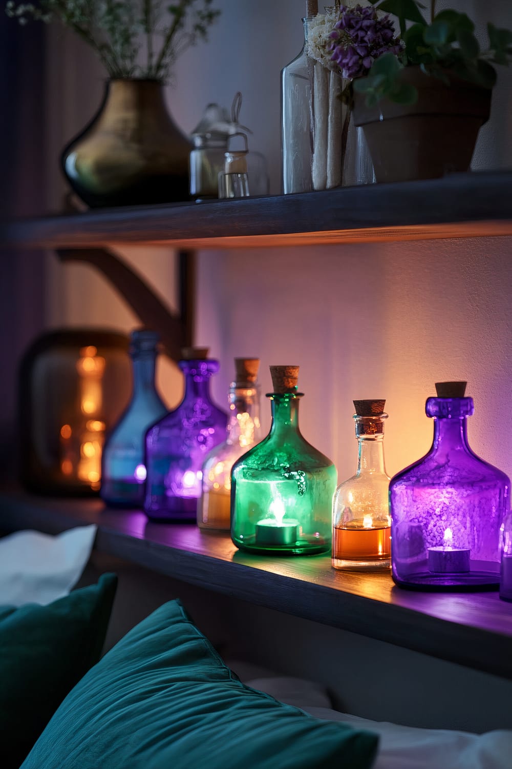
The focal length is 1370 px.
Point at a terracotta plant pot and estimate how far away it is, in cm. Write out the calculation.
Location: (424, 128)
Endpoints: (368, 148), (490, 101)
Apparent size = √((490 - 368)² + (148 - 101)²) = 131 px
Real size ≈ 11.0 cm
Depth = focal length · real size / apparent size = 1370 · 11.0 / 131 = 115.0 cm
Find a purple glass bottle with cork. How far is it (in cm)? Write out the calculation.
Location: (183, 443)
Endpoints: (163, 520), (206, 349)
Apparent size = √((206 - 163)² + (520 - 349)²) = 176 px
Real size ≈ 19.1 cm
Depth = focal length · real size / apparent size = 1370 · 19.1 / 176 = 148.7 cm
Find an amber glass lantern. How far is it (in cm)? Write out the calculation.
Location: (70, 407)
Endpoints: (50, 493), (90, 328)
Apparent size = √((90 - 50)² + (493 - 328)²) = 170 px
Real size ≈ 21.0 cm
Depth = focal length · real size / apparent size = 1370 · 21.0 / 170 = 169.2 cm
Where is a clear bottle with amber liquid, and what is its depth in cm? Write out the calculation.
Location: (364, 498)
Endpoints: (358, 570), (372, 400)
Apparent size = √((372 - 358)² + (570 - 400)²) = 171 px
Real size ≈ 15.7 cm
Depth = focal length · real size / apparent size = 1370 · 15.7 / 171 = 125.8 cm
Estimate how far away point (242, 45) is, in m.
1.568
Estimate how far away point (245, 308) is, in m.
1.590
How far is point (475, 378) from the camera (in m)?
1.307
